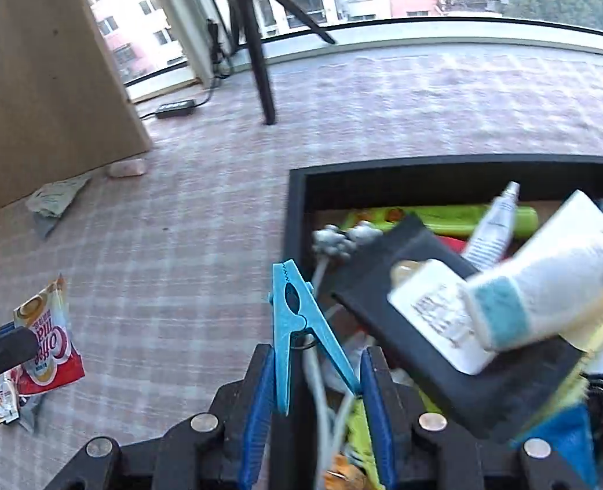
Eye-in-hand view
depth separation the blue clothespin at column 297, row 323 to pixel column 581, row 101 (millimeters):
203
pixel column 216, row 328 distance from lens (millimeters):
294
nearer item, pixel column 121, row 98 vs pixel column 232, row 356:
pixel column 232, row 356
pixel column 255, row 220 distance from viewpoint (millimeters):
343
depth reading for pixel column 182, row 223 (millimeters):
365
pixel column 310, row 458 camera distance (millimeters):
204
